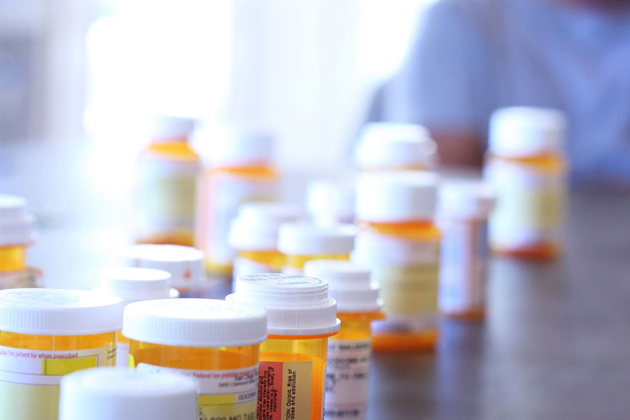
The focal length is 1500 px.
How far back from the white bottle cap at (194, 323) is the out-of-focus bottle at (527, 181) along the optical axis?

39.9 centimetres

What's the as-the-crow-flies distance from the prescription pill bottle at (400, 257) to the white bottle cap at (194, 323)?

20.1 centimetres

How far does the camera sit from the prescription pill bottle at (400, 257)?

62.9 centimetres

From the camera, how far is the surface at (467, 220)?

71.3 centimetres

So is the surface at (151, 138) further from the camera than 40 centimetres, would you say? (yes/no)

yes

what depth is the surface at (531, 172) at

83.4 centimetres

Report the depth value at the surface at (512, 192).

84.3 centimetres

